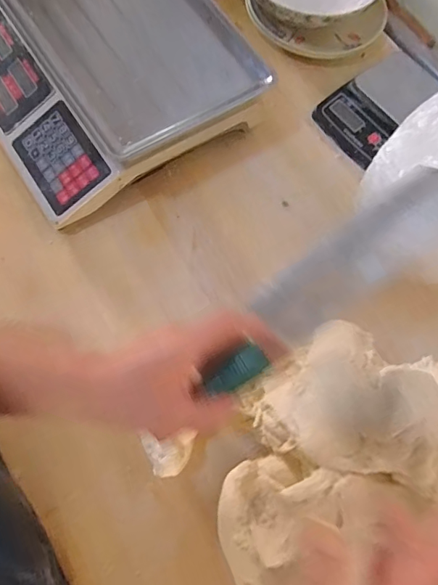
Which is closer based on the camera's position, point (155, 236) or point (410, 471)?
point (410, 471)

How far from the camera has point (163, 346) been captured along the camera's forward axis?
33.7 cm

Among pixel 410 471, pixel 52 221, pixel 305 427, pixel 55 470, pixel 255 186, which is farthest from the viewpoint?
pixel 255 186

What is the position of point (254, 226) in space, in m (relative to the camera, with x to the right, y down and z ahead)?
(0.041, -0.087, 0.606)

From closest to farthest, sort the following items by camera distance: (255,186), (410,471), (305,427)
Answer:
(410,471)
(305,427)
(255,186)

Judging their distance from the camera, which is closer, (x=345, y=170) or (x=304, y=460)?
(x=304, y=460)

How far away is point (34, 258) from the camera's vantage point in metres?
0.557

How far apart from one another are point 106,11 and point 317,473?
58.1cm

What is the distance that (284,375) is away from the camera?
482 millimetres

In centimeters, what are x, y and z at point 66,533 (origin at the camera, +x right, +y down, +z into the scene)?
(-15.5, 23.6, 47.7)

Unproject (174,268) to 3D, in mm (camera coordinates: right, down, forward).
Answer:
(-58, -32, 574)

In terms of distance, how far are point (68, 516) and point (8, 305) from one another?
0.234 meters

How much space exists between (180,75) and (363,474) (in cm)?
47.0

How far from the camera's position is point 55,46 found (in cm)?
55.9

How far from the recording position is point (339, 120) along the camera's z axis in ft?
2.198

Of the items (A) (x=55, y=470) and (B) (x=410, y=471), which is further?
(A) (x=55, y=470)

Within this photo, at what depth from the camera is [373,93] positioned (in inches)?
28.37

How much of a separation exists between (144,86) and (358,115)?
30.7 centimetres

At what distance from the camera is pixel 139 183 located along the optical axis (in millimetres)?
607

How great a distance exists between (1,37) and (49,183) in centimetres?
21.9

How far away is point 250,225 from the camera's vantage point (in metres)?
0.605

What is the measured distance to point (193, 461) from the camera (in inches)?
20.19

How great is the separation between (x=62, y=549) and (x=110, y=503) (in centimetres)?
6.0
